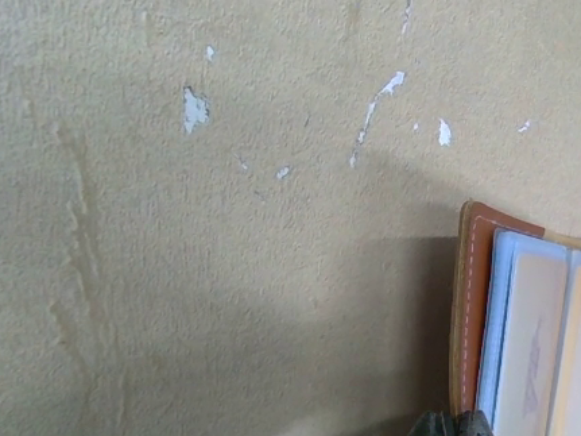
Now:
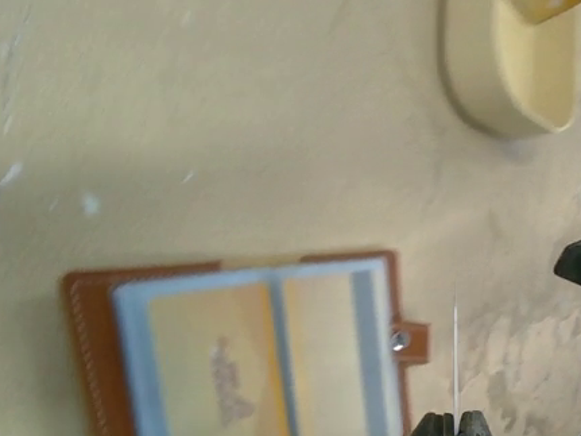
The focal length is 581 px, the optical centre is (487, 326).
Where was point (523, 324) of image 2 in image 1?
out of view
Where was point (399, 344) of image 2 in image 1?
out of view
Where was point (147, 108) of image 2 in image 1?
[511, 44]
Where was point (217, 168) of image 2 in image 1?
[548, 126]
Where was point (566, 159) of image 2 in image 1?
out of view
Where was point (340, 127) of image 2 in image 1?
out of view
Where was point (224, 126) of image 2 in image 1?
[563, 82]
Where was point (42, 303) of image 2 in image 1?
[382, 232]
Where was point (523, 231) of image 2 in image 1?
out of view
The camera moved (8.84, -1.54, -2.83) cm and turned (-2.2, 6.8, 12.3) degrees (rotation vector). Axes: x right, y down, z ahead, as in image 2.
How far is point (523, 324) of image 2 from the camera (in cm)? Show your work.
Same point in image 1: out of view, so can't triangulate
Depth: about 42.5 cm
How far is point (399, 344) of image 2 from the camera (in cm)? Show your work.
Same point in image 1: out of view, so can't triangulate
Depth: about 30.0 cm
